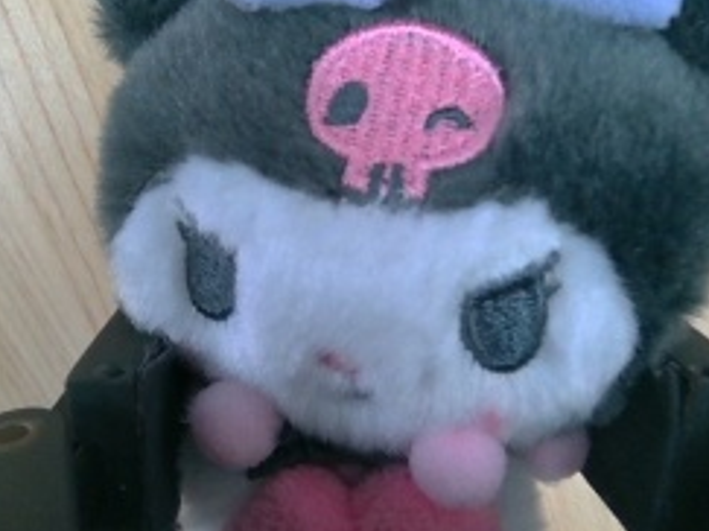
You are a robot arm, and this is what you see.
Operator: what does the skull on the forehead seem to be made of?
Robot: embroidered pink thread
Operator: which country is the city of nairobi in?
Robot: nairobi is in kenya.
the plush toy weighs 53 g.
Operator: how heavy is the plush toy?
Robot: 53 g
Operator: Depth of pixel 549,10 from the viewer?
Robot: 6.2cm
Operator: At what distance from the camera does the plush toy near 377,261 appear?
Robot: 6.6cm
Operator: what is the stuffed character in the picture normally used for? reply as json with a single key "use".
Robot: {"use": "playing, cuddling or decoration"}
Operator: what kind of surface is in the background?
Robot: light wood surface
